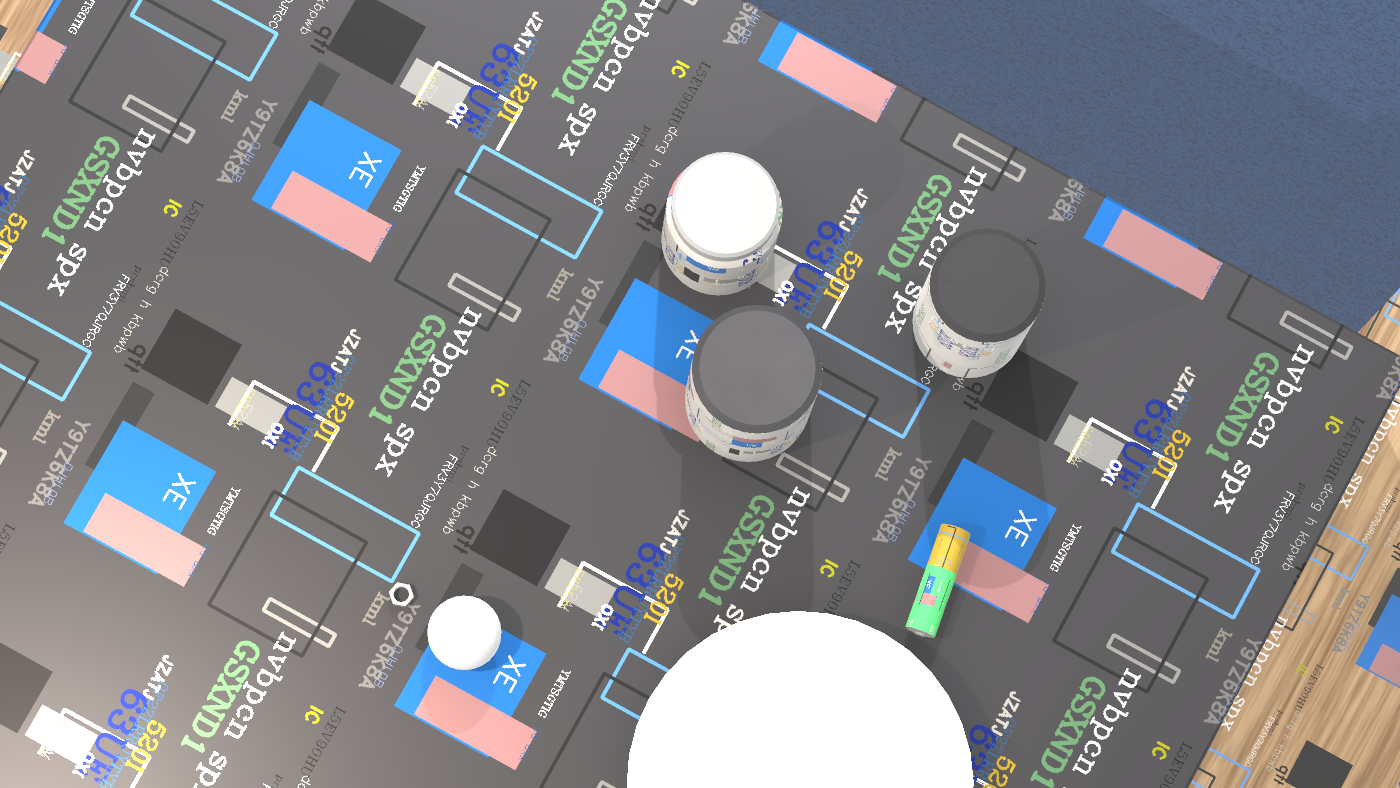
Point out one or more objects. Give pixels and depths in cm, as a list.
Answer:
- can (978,303): 270.4 cm

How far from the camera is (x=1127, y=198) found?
3.533 metres

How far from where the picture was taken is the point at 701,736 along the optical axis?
2.771 metres

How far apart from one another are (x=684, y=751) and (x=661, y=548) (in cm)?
12.1

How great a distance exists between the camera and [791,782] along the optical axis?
277.1 cm

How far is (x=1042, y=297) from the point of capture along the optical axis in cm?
270.9

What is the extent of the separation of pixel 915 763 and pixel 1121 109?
713mm

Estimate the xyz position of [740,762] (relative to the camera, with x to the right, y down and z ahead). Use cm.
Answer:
(2.3, 21.4, 277.2)

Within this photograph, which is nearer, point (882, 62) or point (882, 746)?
point (882, 746)

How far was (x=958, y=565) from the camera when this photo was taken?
9.146 ft

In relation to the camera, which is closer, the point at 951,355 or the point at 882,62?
the point at 951,355

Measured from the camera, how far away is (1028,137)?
11.544 feet

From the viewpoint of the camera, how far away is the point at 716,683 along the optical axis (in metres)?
2.771

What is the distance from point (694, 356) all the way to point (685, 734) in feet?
0.743

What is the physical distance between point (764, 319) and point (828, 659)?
211 millimetres

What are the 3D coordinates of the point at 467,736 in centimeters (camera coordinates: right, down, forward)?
(-13.5, 19.9, 277.2)

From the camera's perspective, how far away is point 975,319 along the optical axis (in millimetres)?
2702
